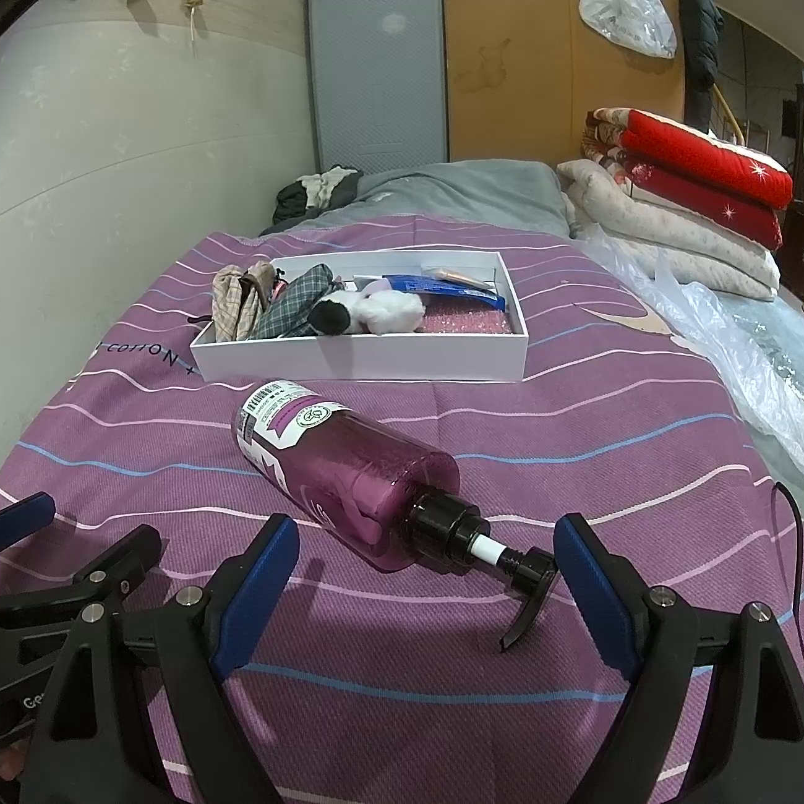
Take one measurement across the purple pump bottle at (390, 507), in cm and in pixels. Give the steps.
Actual span ≈ 5.2 cm
Edges: (360, 555), (429, 447)
Apparent span = √((429 − 360)² + (555 − 447)²) = 128 px
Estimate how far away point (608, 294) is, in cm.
35.1
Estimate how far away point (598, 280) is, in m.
0.37
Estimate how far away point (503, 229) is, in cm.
49.0
